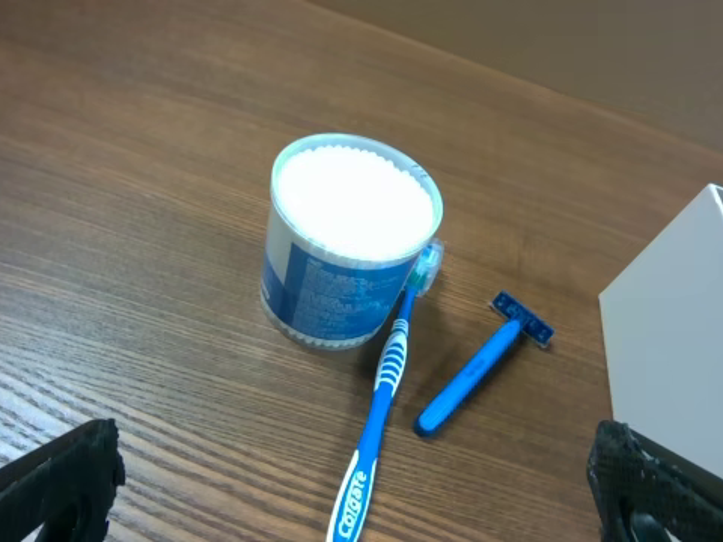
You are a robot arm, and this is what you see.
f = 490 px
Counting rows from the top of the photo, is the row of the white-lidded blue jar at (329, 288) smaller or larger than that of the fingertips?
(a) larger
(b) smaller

b

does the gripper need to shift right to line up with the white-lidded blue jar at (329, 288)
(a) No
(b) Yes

a

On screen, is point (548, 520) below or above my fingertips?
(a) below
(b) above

a

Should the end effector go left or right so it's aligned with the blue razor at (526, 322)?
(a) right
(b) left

a

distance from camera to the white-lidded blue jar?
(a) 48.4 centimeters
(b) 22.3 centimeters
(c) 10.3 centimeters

b

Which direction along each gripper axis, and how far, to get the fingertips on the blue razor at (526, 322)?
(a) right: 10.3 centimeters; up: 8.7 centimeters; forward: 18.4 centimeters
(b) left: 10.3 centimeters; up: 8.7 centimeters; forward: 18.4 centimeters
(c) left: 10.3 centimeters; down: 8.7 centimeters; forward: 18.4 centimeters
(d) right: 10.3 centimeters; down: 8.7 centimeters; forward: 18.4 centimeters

d

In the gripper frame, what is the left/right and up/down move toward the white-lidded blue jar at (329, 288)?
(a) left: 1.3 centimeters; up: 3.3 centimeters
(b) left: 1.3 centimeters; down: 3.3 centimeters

b

